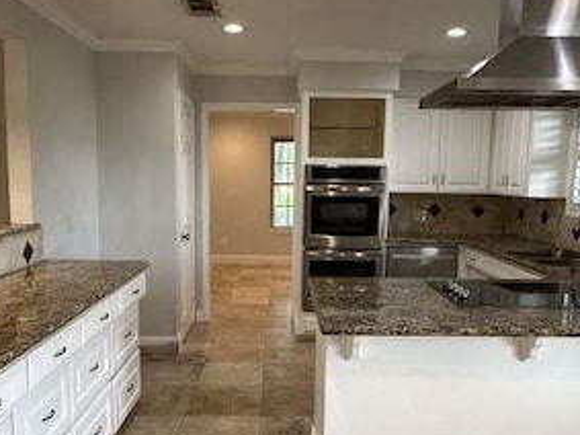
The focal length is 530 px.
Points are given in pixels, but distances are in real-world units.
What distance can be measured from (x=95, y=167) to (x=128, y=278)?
1661 mm

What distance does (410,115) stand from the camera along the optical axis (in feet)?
16.1

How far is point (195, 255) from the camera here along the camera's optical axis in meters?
5.30

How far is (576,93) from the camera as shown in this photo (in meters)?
2.32

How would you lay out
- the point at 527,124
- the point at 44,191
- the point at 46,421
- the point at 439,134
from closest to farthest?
1. the point at 46,421
2. the point at 44,191
3. the point at 527,124
4. the point at 439,134

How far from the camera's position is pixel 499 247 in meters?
4.28

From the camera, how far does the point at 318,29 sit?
3850 millimetres

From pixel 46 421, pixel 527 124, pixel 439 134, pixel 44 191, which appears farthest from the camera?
pixel 439 134

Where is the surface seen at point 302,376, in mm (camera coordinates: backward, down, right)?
(-3890, 1193, 89)

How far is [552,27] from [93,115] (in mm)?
3233

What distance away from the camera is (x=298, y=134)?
4689 mm

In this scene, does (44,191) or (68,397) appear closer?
(68,397)

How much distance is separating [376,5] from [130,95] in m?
2.05

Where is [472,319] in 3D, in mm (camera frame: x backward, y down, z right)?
(-2044, 399, 705)

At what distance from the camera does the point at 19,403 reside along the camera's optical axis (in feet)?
5.71

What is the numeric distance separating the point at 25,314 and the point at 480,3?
2.95 m

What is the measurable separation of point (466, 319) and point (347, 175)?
266 cm

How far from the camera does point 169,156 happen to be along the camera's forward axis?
14.0 ft

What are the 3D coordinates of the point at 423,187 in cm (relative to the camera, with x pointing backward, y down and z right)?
(-489, -25, 121)

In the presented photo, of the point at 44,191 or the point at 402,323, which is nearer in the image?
the point at 402,323

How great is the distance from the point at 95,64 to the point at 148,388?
2497 mm

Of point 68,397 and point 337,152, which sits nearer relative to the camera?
point 68,397

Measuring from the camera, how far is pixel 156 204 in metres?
4.31
